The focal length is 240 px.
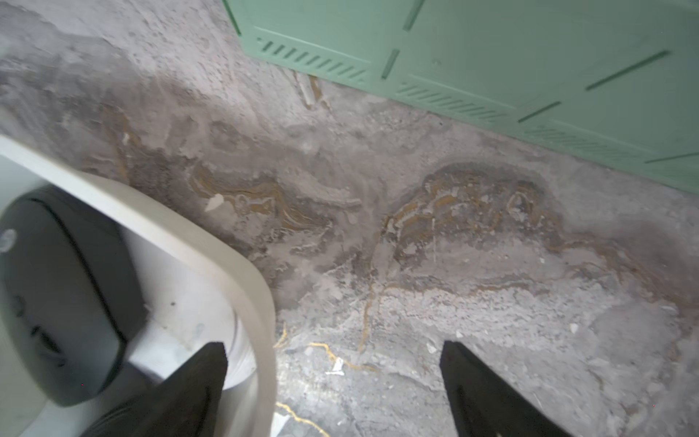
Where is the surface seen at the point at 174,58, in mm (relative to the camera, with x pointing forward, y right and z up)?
(149, -98, 89)

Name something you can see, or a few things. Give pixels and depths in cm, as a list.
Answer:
- black mouse (64, 302): 9.3 cm

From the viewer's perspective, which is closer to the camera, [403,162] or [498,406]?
[498,406]

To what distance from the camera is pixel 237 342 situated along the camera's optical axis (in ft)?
0.389

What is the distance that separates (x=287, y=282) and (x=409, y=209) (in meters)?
0.087

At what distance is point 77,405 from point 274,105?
0.534 ft

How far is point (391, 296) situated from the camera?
0.501 feet

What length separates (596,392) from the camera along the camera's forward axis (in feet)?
0.524

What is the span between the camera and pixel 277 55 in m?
0.142

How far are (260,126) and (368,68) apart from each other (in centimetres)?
7.1

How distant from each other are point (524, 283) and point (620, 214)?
0.077m

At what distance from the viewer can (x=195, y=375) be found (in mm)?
75

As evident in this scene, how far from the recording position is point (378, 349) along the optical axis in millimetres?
153

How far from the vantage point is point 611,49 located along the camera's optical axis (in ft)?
0.294

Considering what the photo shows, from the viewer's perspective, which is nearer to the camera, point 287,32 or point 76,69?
point 287,32

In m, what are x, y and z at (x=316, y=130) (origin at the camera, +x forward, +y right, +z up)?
(0.151, -0.011, 0.049)

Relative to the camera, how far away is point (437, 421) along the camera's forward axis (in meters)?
0.155

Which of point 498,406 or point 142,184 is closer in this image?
point 498,406
